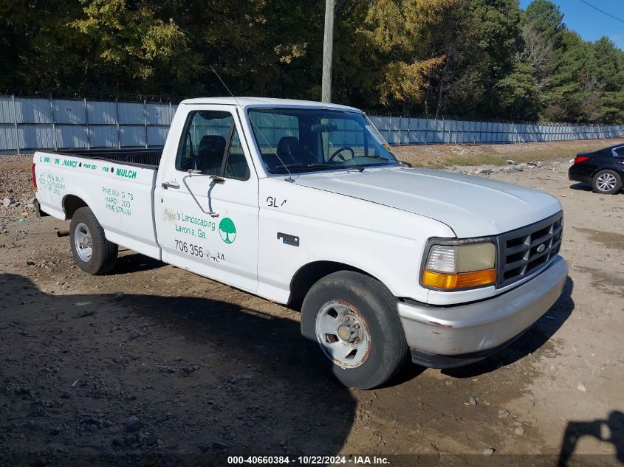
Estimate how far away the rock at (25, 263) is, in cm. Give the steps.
Opposite edges: (13, 263), (35, 263)
True span ≈ 28.4 cm
Span in the image = 35 - 13 = 22 px
Focal length ≈ 540 px
Depth = focal length × true span / span in the image = 540 × 28.4 / 22 = 697.1 cm
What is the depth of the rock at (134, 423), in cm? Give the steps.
Opposite edges: (123, 423), (142, 423)
True span ≈ 12.2 cm
Span in the image = 142 - 123 = 19 px
Depth = focal length × true span / span in the image = 540 × 12.2 / 19 = 346.7 cm
